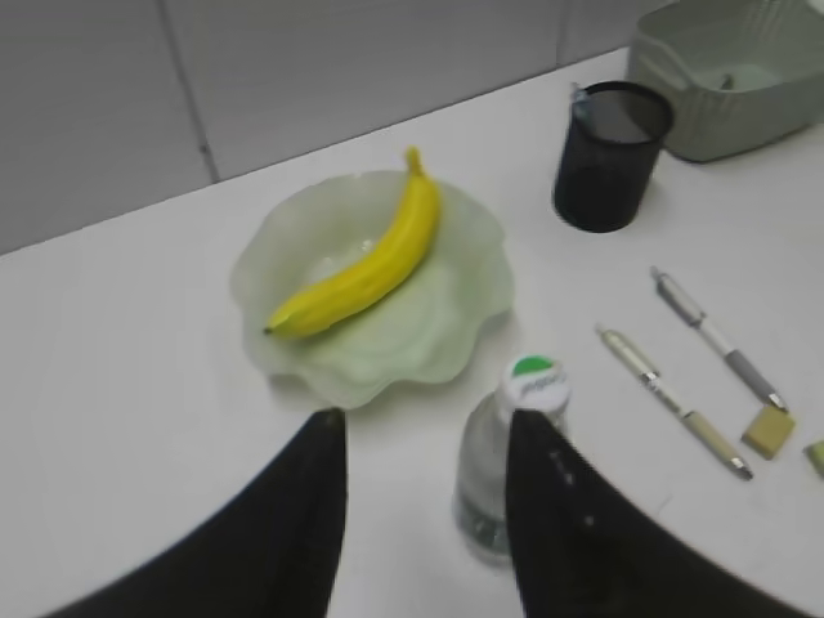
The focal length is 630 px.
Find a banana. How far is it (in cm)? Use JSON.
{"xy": [339, 296], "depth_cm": 48.3}
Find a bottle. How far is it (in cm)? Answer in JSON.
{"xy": [533, 380], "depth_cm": 28.4}
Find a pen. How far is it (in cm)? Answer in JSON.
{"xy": [634, 359], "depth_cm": 47.5}
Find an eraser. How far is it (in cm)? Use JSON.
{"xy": [767, 431], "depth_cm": 43.4}
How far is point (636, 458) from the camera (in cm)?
43.4
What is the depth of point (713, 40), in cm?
69.8
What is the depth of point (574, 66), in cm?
73.5
